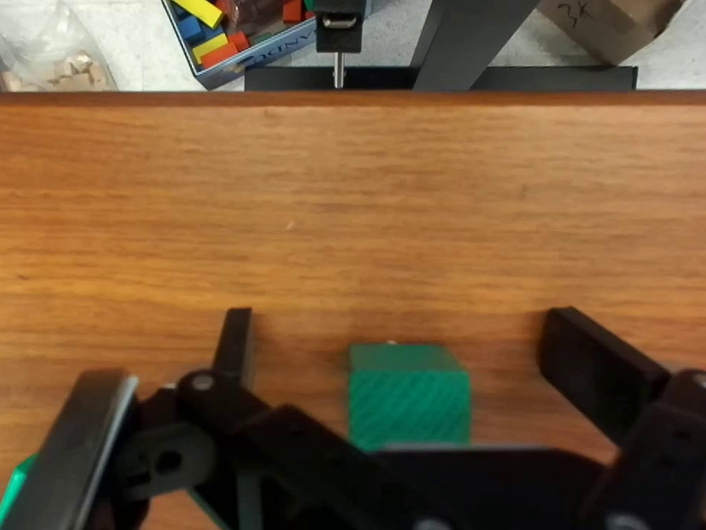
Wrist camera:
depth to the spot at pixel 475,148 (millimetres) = 163
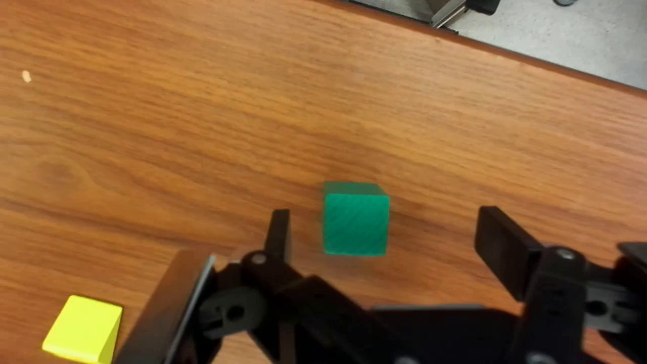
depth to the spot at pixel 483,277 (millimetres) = 215
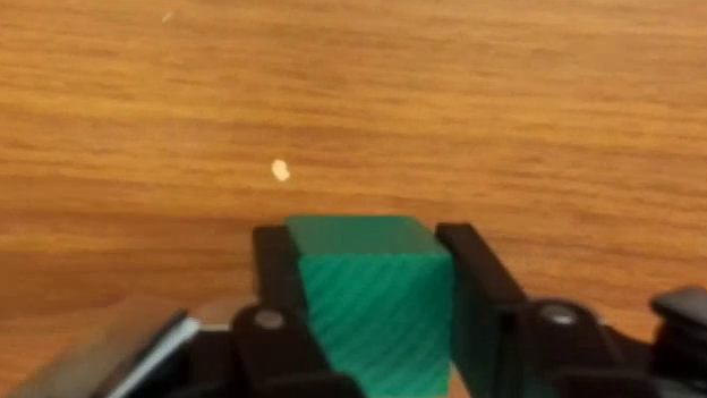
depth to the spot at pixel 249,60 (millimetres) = 212
